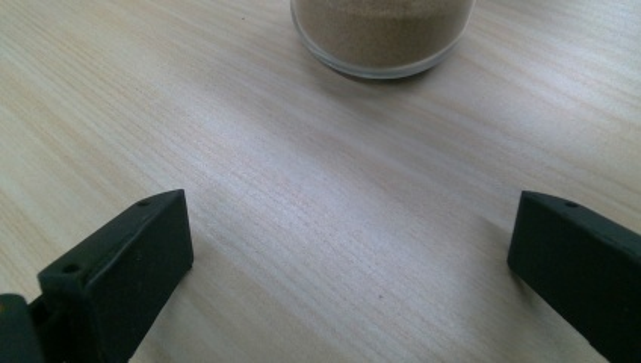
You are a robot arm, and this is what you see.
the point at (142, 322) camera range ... 77 millimeters
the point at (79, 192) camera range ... 150 millimeters
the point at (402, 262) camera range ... 132 millimeters
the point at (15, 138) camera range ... 165 millimeters
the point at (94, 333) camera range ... 62 millimeters
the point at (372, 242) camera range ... 136 millimeters
